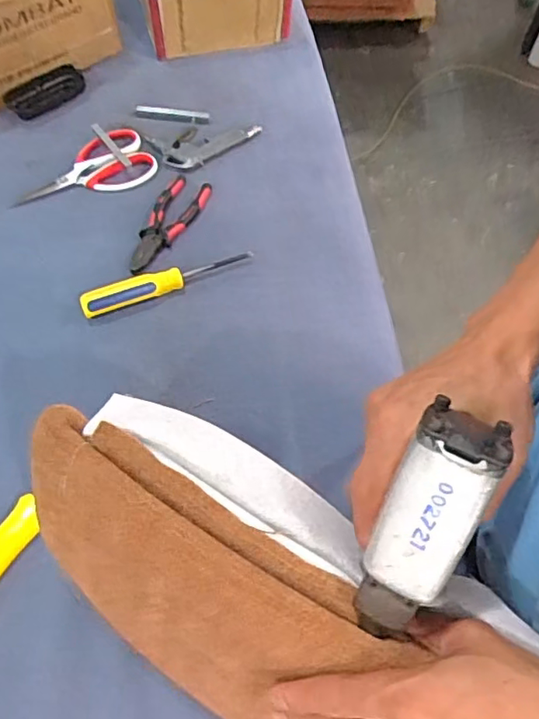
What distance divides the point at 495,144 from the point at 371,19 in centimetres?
61.4

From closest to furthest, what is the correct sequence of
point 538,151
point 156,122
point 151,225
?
point 151,225 < point 156,122 < point 538,151

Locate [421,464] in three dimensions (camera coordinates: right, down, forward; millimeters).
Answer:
(70, 49, 270)

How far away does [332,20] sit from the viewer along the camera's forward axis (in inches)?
74.98

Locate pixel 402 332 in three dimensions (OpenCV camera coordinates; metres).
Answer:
(0.351, -0.072, 1.525)

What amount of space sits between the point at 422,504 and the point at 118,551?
0.200 metres

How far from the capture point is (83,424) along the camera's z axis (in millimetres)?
381

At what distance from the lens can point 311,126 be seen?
0.793 metres

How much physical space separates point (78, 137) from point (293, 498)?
624 millimetres

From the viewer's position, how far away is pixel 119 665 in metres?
0.469

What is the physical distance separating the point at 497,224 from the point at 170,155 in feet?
4.131

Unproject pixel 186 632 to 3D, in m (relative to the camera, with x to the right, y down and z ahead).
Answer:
(-0.054, 0.177, 0.374)

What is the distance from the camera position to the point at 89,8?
2.549ft

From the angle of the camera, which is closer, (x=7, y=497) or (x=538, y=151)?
(x=7, y=497)

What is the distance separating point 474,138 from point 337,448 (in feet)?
5.388

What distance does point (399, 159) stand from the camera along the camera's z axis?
71.43 inches

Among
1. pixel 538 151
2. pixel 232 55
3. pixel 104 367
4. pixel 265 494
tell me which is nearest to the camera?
pixel 265 494

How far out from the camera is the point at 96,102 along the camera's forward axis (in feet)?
2.596

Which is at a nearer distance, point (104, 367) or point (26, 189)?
point (104, 367)

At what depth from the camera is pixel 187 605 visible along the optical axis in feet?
1.150

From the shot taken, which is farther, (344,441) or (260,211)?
(260,211)

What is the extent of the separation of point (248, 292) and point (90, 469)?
341 mm

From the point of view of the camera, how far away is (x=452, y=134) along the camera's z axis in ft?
6.174
